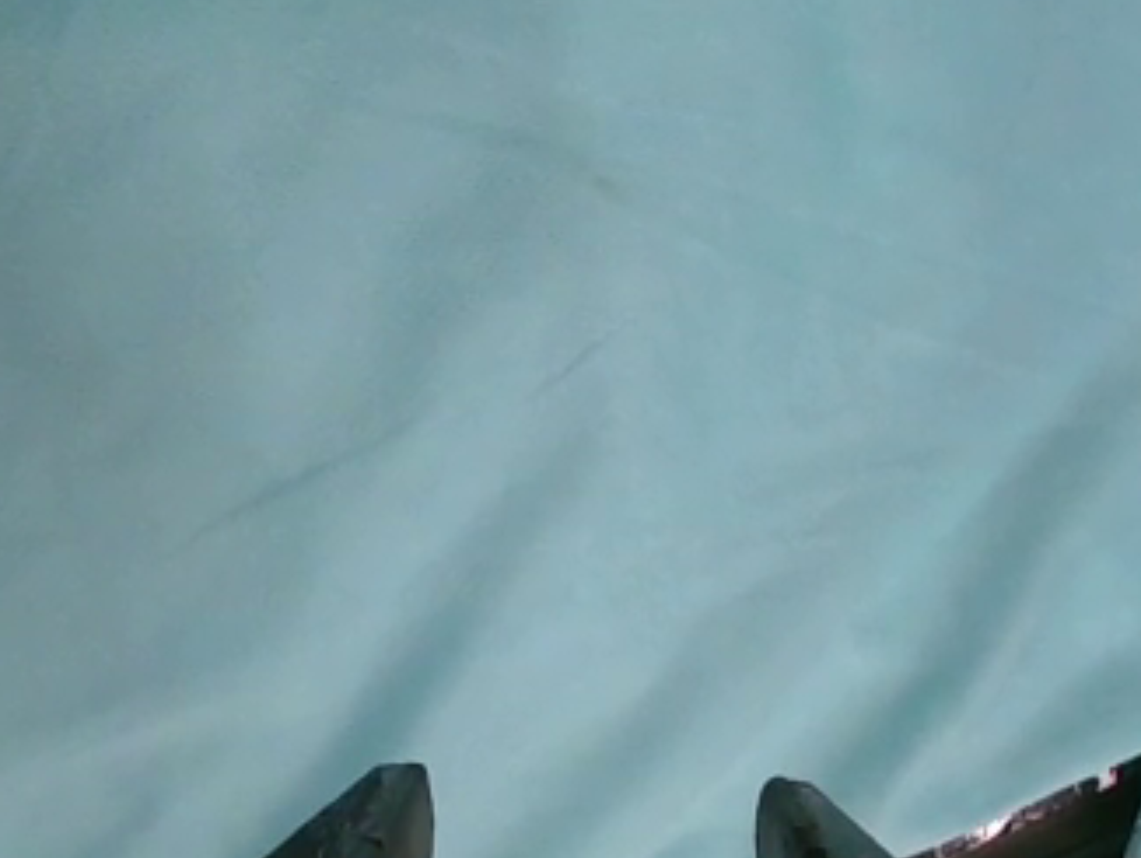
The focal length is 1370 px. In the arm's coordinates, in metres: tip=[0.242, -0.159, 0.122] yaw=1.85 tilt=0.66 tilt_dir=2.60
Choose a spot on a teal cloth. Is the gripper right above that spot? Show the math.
Teal cloth: at (617, 295)
Going straight down, the gripper lands at: (282, 495)
Gap right in the picture ≈ 0.066 m
Gap up in the picture ≈ 0.029 m
Picture right, in the arm's axes = (cos(yaw), sin(yaw)) = (cos(1.85), sin(1.85)) = (-0.276, 0.961)
Picture up, in the arm's axes = (-sin(yaw), cos(yaw)) = (-0.961, -0.276)
Move = gap right × picture right + gap up × picture up = 0.066 × (-0.276, 0.961) + 0.029 × (-0.961, -0.276) = (-0.046, 0.055) m
Target = tip + move = (0.242, -0.159) + (-0.046, 0.055) = (0.196, -0.104) m
Distance to move = √((-0.046)² + 0.055²) = 0.072 m
Lined up (within 0.02 m)? 0.072 ≥ 0.02, so no
